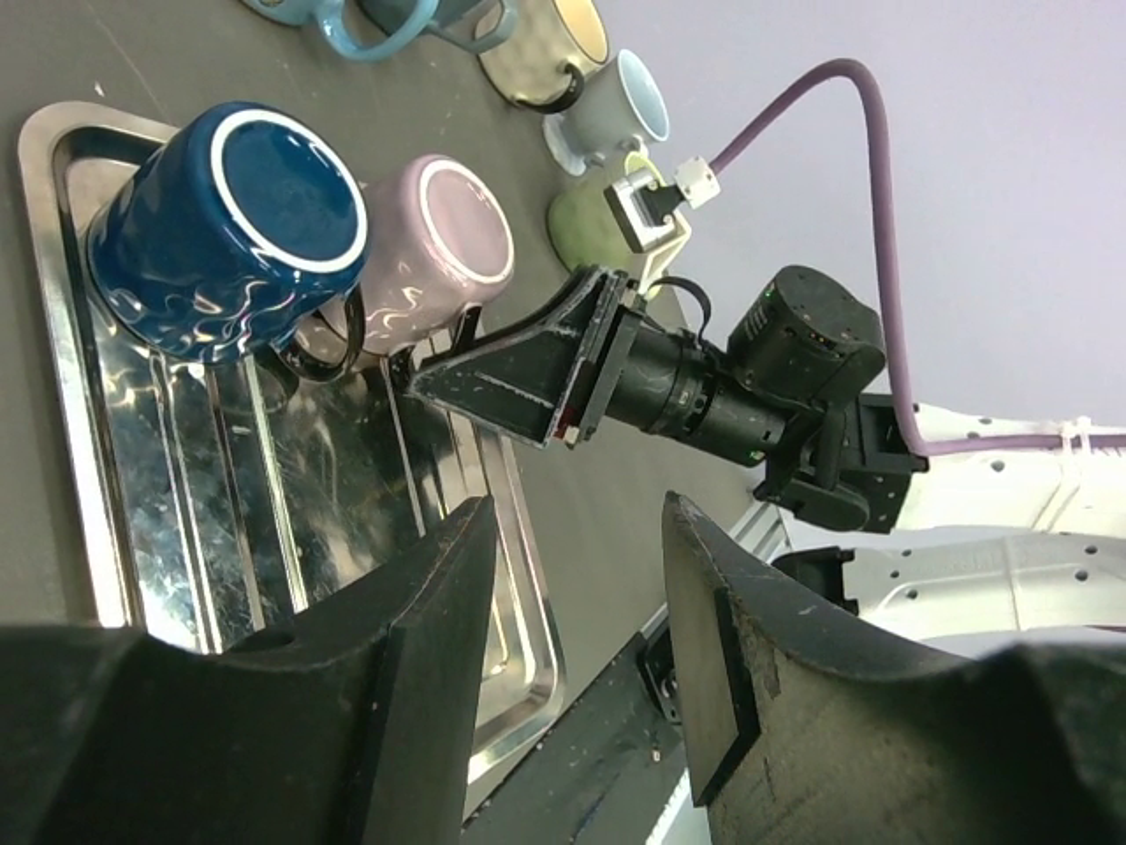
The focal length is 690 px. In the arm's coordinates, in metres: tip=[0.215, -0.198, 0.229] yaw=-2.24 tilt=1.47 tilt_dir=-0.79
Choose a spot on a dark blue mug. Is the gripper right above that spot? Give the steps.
Dark blue mug: pixel (236, 229)
Where the gripper would land: (145, 647)
Error right in the picture: about -0.048 m (measured in the arm's xy plane; from this camera angle, the point appears right of the landing spot)
Error up in the picture: about 0.128 m
Picture right, in the arm's axes = (cos(yaw), sin(yaw)) = (cos(-2.24), sin(-2.24)) = (-0.620, -0.784)
Picture up, in the arm's axes = (-sin(yaw), cos(yaw)) = (0.784, -0.620)
Move = error right * picture right + error up * picture up = -0.048 * (-0.620, -0.784) + 0.128 * (0.784, -0.620) = (0.130, -0.042) m
Goal = tip + move = (0.215, -0.198) + (0.130, -0.042) = (0.345, -0.240) m
Distance to move = sqrt(0.130^2 + (-0.042)^2) = 0.137 m
Lined up (within 0.02 m)? 0.137 >= 0.02, so no
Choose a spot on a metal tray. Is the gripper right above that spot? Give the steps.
Metal tray: pixel (233, 506)
Where the gripper would land: (145, 647)
Error right in the picture: about 0.017 m
Error up in the picture: about 0.066 m
Picture right, in the arm's axes = (cos(yaw), sin(yaw)) = (cos(-2.24), sin(-2.24)) = (-0.620, -0.784)
Picture up, in the arm's axes = (-sin(yaw), cos(yaw)) = (0.784, -0.620)
Move = error right * picture right + error up * picture up = 0.017 * (-0.620, -0.784) + 0.066 * (0.784, -0.620) = (0.041, -0.054) m
Goal = tip + move = (0.215, -0.198) + (0.041, -0.054) = (0.256, -0.252) m
Distance to move = sqrt(0.041^2 + (-0.054)^2) = 0.068 m
Lined up (within 0.02 m)? 0.068 >= 0.02, so no
